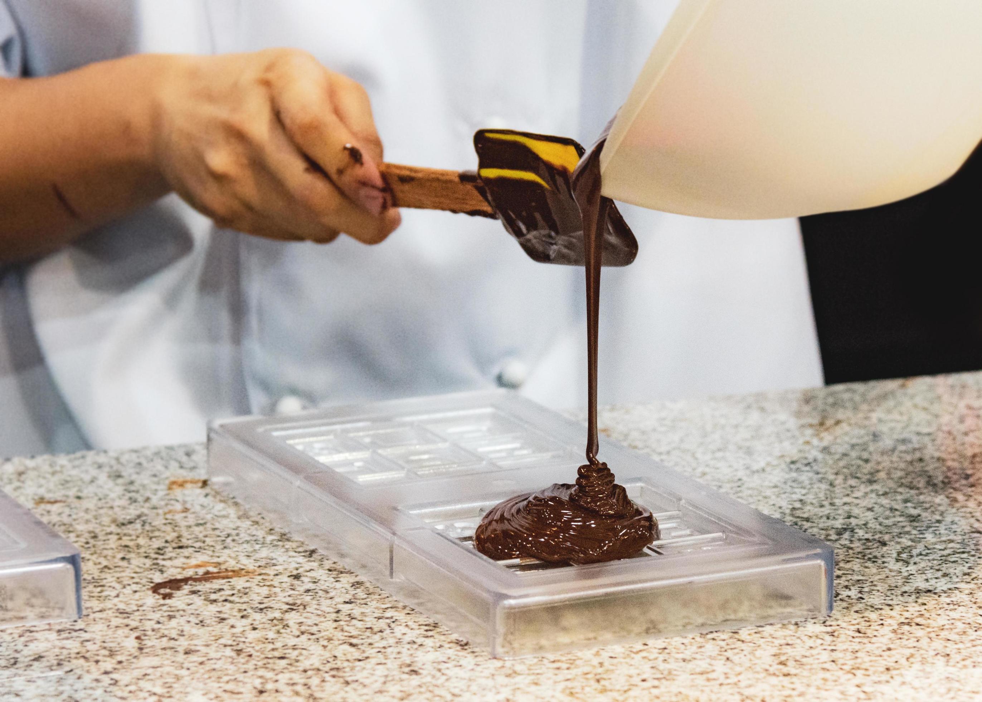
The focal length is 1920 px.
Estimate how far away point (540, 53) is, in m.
1.188
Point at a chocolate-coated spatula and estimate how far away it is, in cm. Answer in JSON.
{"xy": [518, 196], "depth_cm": 85.3}
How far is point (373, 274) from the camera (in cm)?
120.1
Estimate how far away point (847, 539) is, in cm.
81.9
